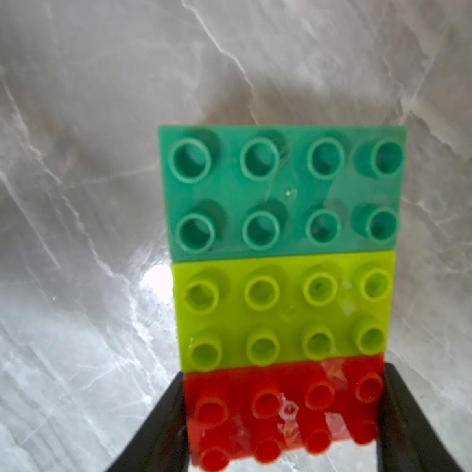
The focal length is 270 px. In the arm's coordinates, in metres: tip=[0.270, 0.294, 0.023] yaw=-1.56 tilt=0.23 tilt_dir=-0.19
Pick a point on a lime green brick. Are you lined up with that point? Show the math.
Lime green brick: at (265, 310)
Where the gripper would land: (266, 386)
Offset right in the picture ≈ -0.002 m
Offset up in the picture ≈ 0.035 m
Picture right, in the arm's axes = (cos(yaw), sin(yaw)) = (cos(-1.56), sin(-1.56)) = (0.011, -1.000)
Picture up, in the arm's axes = (-sin(yaw), cos(yaw)) = (1.000, 0.011)
Move = offset right * picture right + offset up * picture up = -0.002 * (0.011, -1.000) + 0.035 * (1.000, 0.011) = (0.035, 0.002) m
Target = tip + move = (0.270, 0.294) + (0.035, 0.002) = (0.305, 0.296) m
Distance to move = sqrt(0.035^2 + 0.002^2) = 0.035 m
Lined up (within 0.02 m)? 0.035 >= 0.02, so no
